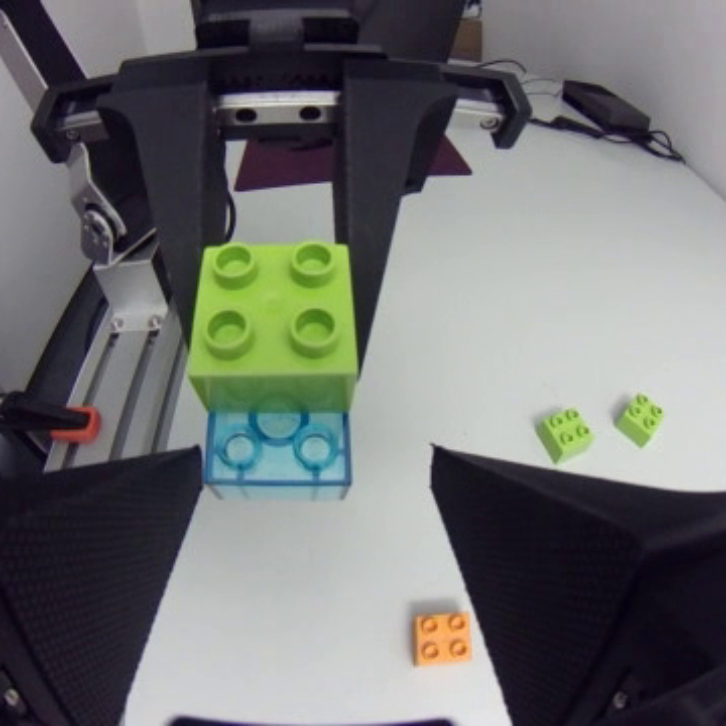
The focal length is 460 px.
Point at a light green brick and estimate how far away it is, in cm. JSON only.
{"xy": [275, 341], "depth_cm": 8.7}
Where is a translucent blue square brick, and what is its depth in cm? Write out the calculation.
Position in the image: (275, 452)
Edge pixels: (204, 455), (349, 455)
Size in the image = 349 - 204 = 145 px
True size ≈ 3.1 cm
Distance from the camera = focal length × true size / size in the image = 460 × 3.1 / 145 = 9.8 cm
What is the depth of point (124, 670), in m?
0.061
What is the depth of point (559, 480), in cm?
7.0
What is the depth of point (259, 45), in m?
0.108
